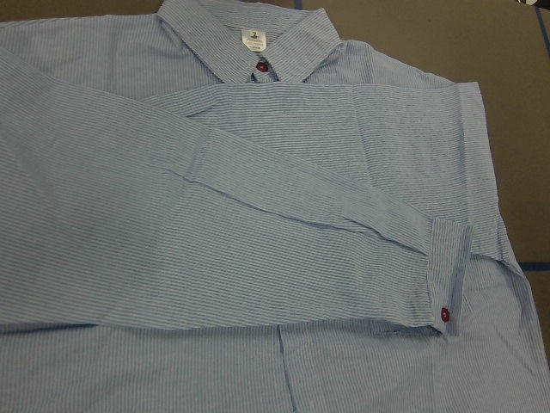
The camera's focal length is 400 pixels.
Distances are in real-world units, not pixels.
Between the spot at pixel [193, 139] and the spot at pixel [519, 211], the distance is 0.377 m.
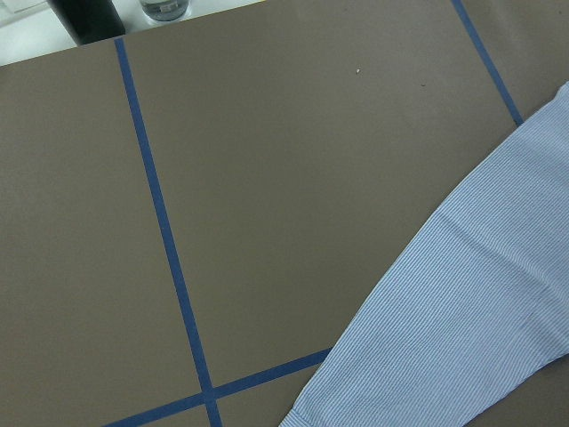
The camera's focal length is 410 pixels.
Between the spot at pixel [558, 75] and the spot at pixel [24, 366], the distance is 0.644 m.
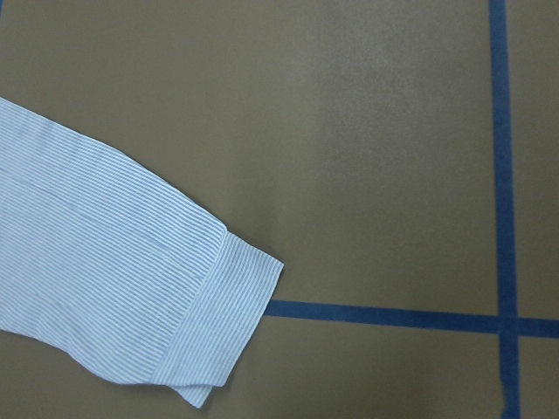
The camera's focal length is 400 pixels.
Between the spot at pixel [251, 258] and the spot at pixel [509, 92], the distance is 0.190 m.
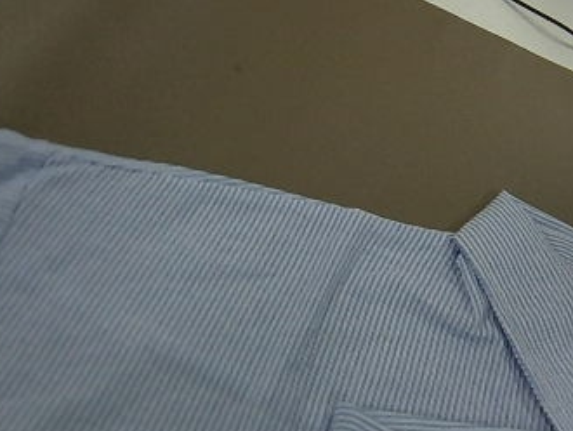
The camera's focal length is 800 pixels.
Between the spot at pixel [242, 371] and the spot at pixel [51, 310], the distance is 0.072 m.
